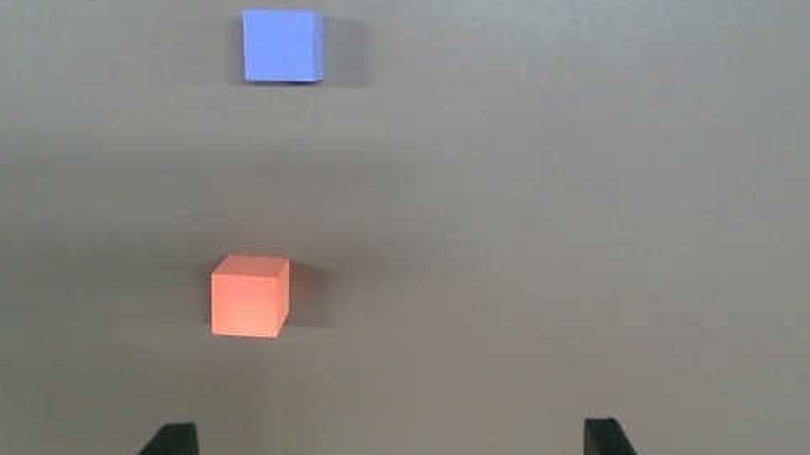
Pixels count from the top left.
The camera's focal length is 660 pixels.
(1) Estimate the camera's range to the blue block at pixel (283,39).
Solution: 567 mm
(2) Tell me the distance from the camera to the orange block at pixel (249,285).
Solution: 612 mm
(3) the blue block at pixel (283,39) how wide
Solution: 67 mm
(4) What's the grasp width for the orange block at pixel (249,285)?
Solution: 70 mm
